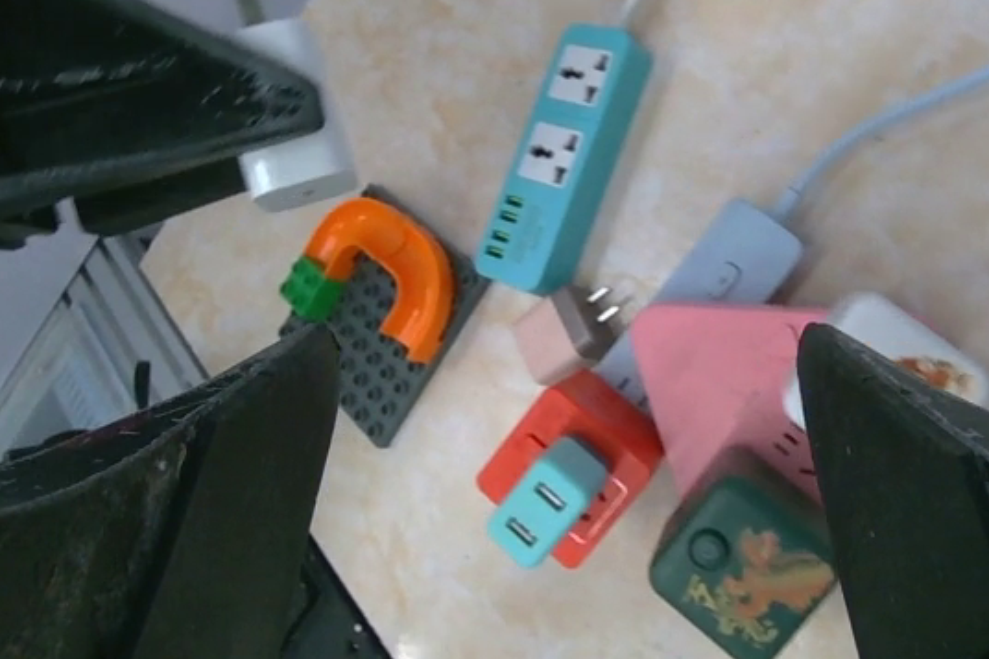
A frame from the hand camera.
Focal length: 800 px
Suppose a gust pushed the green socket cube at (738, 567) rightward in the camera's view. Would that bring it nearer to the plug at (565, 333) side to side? no
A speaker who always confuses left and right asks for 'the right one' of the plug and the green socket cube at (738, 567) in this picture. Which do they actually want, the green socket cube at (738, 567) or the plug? the plug
